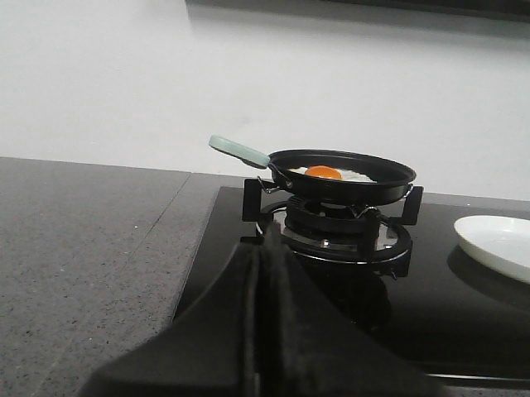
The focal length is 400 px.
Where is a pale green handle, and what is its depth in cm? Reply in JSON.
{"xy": [238, 149], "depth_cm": 37.8}
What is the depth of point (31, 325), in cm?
28.0
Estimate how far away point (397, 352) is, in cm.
28.0
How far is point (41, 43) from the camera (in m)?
0.684
